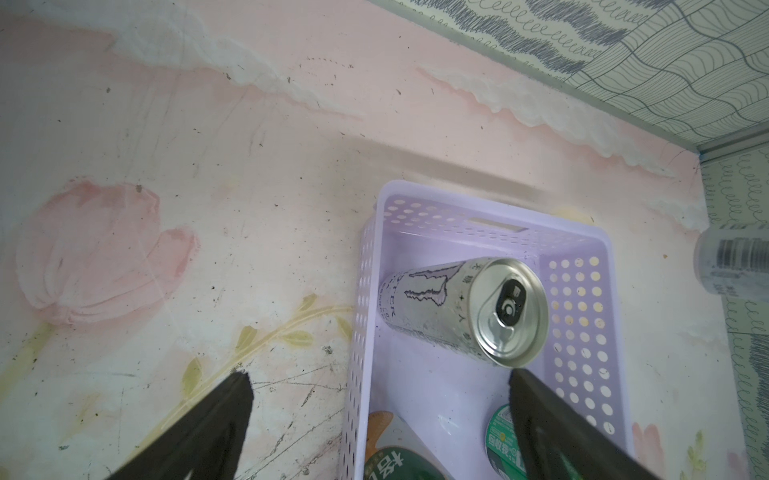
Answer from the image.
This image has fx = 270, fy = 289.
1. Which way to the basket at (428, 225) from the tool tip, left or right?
To bring the tool in line with the basket at (428, 225), nudge it right.
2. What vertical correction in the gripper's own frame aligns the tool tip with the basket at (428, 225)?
In the end effector's frame, the vertical correction needed to align with the basket at (428, 225) is 3.0 cm down.
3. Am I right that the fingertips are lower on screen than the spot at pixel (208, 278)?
Yes.
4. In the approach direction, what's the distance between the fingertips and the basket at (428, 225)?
The remaining forward travel before the fingers are even with the basket at (428, 225) is 18.8 cm.
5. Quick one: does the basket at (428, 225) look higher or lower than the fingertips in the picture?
The basket at (428, 225) is higher in the picture.
